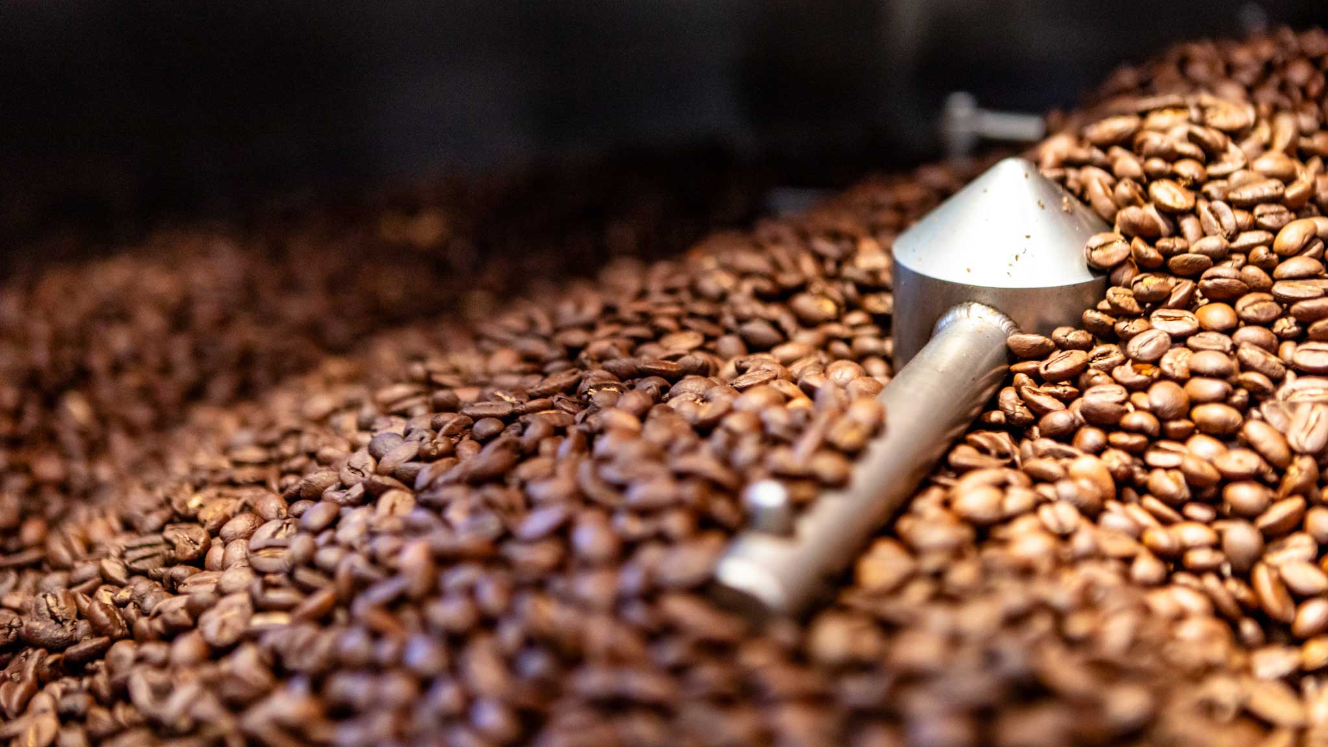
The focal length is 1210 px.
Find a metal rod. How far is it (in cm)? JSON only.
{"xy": [877, 471], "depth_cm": 36.4}
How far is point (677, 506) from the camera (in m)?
0.349
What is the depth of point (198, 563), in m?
0.431
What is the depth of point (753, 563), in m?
0.334
